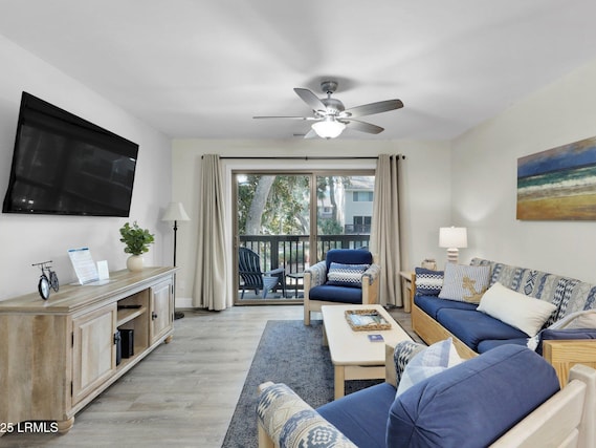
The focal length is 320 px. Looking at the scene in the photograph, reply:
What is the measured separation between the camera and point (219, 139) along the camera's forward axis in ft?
15.2

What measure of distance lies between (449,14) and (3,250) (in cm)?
315

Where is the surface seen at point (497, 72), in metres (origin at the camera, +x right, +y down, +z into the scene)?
(1.62, -1.22, 2.51)

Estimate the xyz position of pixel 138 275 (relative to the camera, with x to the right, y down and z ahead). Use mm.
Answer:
(-1464, 475, 2984)

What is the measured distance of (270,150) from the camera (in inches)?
183

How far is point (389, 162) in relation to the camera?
451 centimetres

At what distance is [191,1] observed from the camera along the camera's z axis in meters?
1.77

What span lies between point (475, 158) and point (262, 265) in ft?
10.7

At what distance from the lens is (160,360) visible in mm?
2926

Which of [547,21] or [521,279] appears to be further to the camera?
[521,279]

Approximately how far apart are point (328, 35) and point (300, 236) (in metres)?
3.12

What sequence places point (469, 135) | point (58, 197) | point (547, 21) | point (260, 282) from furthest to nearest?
point (260, 282) > point (469, 135) > point (58, 197) > point (547, 21)

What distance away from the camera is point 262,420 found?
1.10 meters

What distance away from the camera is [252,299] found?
15.8ft

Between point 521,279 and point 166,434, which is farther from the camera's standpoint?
point 521,279

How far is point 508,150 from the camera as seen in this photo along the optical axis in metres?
3.24

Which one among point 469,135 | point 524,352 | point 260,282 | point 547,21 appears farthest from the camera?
point 260,282

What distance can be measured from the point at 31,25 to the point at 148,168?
2017 millimetres

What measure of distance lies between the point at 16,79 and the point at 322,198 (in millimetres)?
3471

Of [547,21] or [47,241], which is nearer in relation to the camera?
[547,21]

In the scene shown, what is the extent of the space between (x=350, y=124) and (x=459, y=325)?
2344 mm

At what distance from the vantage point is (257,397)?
2.28 meters

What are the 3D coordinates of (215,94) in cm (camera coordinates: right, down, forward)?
(-78, -123, 305)
